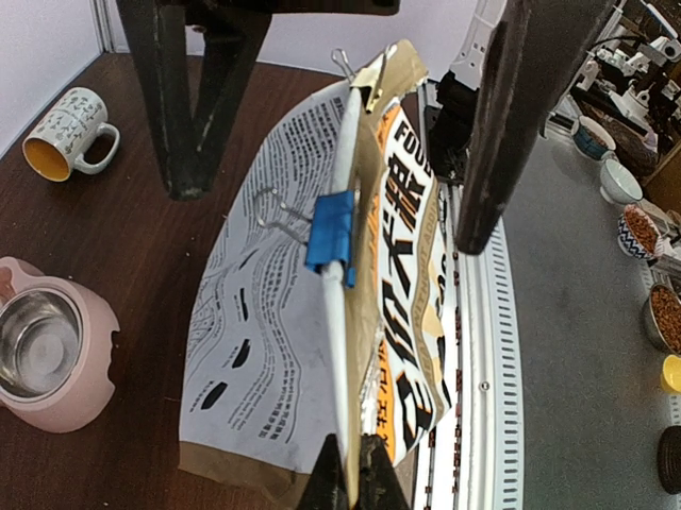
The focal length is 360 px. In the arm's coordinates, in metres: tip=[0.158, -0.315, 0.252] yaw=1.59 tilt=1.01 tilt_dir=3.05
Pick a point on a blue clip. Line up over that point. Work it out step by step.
Blue clip: at (330, 243)
Going straight down, the gripper lands at: (306, 464)
Error right in the image ≈ -0.011 m, ignoring height (the point only appears right of the landing spot because of the viewpoint)
Error up in the image ≈ 0.051 m
Image right, in the arm's axes = (cos(yaw), sin(yaw)) = (cos(1.59), sin(1.59)) = (-0.019, 1.000)
Image up, in the arm's axes = (-sin(yaw), cos(yaw)) = (-1.000, -0.019)
Move = error right × image right + error up × image up = -0.011 × (-0.019, 1.000) + 0.051 × (-1.000, -0.019) = (-0.051, -0.012) m
Target = tip + move = (0.158, -0.315) + (-0.051, -0.012) = (0.107, -0.327) m
Distance to move = √((-0.051)² + (-0.012)²) = 0.052 m
Lined up before the move (within 0.02 m)? 0.052 ≥ 0.02, so no
